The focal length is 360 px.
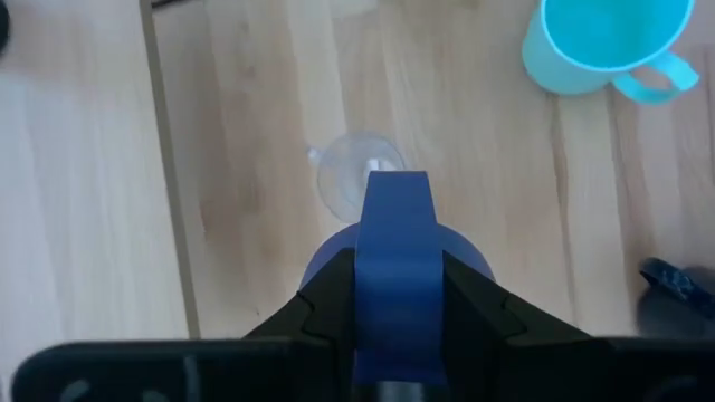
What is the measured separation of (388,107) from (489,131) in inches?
3.93

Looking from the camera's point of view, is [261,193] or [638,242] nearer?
[638,242]

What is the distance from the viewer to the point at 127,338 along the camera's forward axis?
10.78 inches

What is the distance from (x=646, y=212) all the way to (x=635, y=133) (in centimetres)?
6.9

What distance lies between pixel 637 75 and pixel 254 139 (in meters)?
0.366

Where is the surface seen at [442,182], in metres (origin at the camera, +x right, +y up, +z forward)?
(0.080, 0.021, 0.350)

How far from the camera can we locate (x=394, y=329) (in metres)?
0.088

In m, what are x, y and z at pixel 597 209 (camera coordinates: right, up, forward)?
(0.211, -0.004, 0.319)

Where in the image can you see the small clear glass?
(355, 180)

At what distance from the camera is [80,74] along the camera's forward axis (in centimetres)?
26.6

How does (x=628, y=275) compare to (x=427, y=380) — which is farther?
(x=628, y=275)

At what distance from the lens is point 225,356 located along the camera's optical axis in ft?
0.114

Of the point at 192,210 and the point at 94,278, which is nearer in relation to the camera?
the point at 94,278

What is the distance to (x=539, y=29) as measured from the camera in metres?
0.252

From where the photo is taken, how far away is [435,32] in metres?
0.343

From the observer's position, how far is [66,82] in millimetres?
269

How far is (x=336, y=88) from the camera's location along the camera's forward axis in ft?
1.215

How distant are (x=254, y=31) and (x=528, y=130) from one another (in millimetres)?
300
